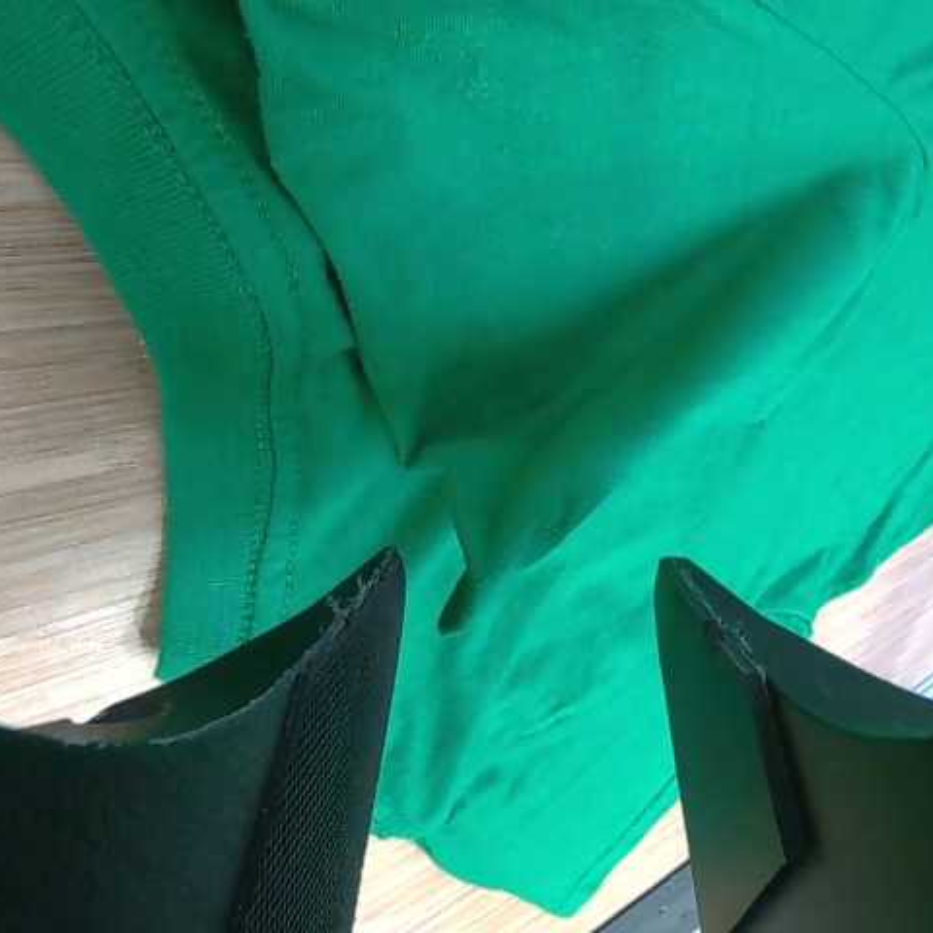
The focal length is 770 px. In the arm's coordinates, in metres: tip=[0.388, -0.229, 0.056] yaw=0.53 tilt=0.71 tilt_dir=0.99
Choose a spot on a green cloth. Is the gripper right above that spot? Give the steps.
Green cloth: at (725, 282)
Spot straight below the gripper: (436, 480)
Gap right in the picture ≈ 0.087 m
Gap up in the picture ≈ 0.029 m
Picture right, in the arm's axes = (cos(yaw), sin(yaw)) = (cos(0.53), sin(0.53)) = (0.863, 0.506)
Picture up, in the arm's axes = (-sin(yaw), cos(yaw)) = (-0.506, 0.863)
Move = gap right × picture right + gap up × picture up = 0.087 × (0.863, 0.506) + 0.029 × (-0.506, 0.863) = (0.060, 0.069) m
Target = tip + move = (0.388, -0.229) + (0.060, 0.069) = (0.448, -0.160) m
Length of the move = √(0.060² + 0.069²) = 0.091 m
Lined up (within 0.02 m)? 0.091 ≥ 0.02, so no
